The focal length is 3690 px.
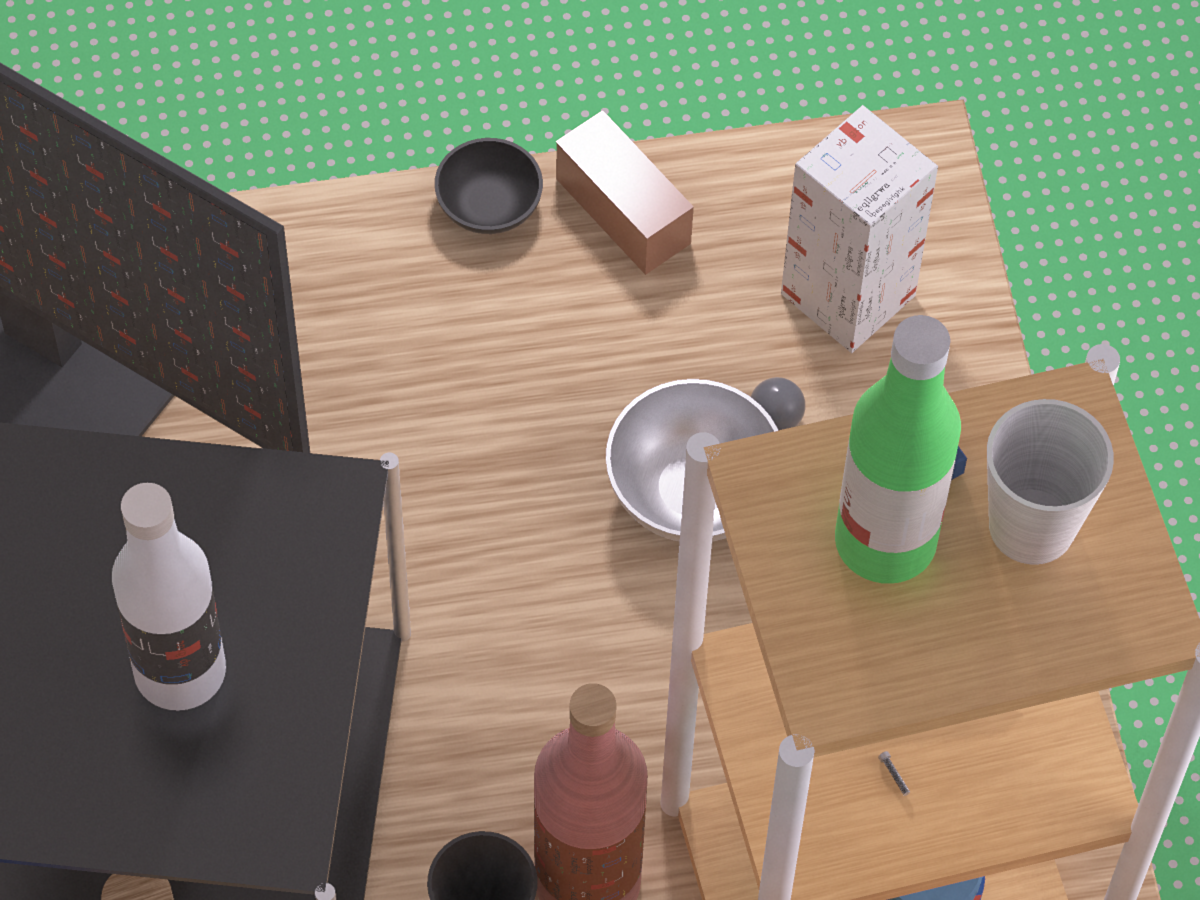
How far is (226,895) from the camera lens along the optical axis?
261.2cm

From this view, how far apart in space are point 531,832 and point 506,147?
568 millimetres

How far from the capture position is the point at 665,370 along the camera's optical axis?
282.6 cm

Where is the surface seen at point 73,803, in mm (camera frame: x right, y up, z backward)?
(-336, -226, -2358)

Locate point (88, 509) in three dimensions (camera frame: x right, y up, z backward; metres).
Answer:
(-0.341, -0.040, -2.458)

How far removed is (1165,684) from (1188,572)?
0.12 meters

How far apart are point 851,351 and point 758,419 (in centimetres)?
11.5

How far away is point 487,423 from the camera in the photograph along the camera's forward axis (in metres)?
2.80

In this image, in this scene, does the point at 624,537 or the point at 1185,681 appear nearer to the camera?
the point at 1185,681

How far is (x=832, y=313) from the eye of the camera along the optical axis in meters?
2.81

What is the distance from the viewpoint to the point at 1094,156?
3.73 m

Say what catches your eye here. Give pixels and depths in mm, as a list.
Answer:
- bowl (488, 185): 2898 mm
- box (857, 228): 2689 mm

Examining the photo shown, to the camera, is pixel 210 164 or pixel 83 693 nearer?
pixel 83 693

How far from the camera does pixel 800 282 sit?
2.82 m

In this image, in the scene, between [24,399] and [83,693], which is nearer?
[83,693]

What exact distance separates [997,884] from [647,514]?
1.260 ft

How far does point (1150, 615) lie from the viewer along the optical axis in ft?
6.99

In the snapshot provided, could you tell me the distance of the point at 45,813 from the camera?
2.35 metres
